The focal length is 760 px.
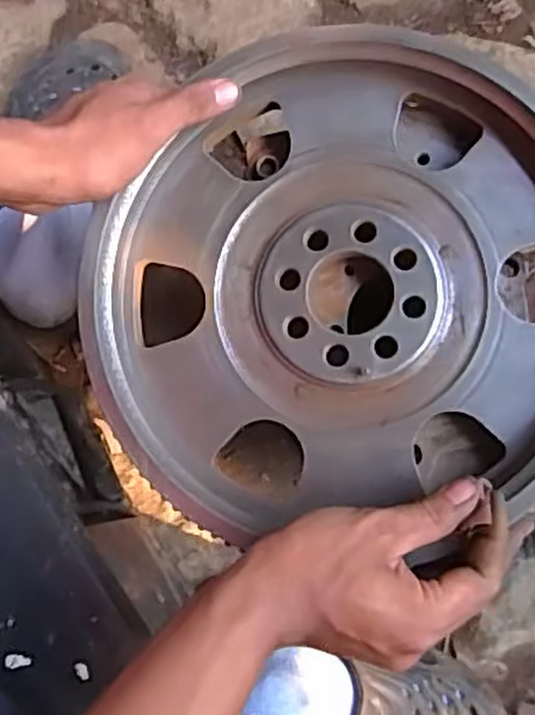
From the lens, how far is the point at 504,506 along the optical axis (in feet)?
1.336

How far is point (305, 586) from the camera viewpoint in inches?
14.51

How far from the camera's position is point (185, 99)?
17.02 inches

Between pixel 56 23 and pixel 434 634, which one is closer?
pixel 434 634

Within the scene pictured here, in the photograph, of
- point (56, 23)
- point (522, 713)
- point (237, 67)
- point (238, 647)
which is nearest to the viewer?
point (238, 647)

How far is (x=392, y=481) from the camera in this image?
45.1 cm

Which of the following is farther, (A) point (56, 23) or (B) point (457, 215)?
(A) point (56, 23)

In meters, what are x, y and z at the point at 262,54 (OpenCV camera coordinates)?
(-0.003, -0.180, 0.446)

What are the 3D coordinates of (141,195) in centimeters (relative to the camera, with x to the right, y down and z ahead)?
(-7.6, -9.9, 46.6)

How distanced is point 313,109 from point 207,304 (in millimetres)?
137

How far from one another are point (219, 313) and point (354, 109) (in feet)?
0.495

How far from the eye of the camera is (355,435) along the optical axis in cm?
45.1

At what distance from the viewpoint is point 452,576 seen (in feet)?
1.258

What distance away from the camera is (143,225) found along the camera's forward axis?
46.7 cm

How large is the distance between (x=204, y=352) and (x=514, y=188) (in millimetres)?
213

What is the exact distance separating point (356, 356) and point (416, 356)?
3.5 cm

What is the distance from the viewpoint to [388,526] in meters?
0.385

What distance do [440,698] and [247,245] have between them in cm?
40.5

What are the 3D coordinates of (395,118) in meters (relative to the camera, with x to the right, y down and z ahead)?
(0.079, -0.147, 0.458)

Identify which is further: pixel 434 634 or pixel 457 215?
pixel 457 215

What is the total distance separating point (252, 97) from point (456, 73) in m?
0.125

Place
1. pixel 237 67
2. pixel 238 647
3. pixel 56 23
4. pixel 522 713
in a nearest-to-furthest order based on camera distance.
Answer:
pixel 238 647 < pixel 237 67 < pixel 522 713 < pixel 56 23

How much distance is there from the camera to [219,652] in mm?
347
